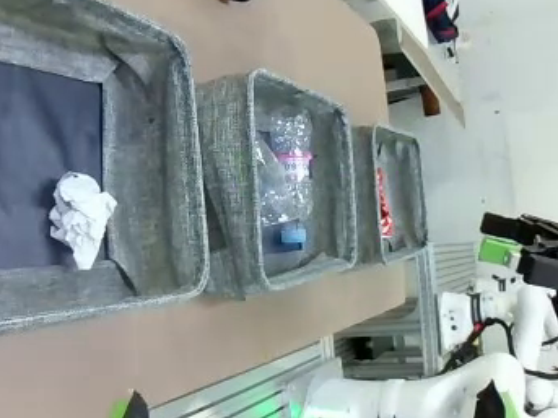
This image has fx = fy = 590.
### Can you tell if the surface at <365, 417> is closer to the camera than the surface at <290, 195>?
no

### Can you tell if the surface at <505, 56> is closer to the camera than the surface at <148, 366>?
no

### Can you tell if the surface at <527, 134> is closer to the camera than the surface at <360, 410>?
no

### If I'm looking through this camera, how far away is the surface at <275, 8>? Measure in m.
0.833

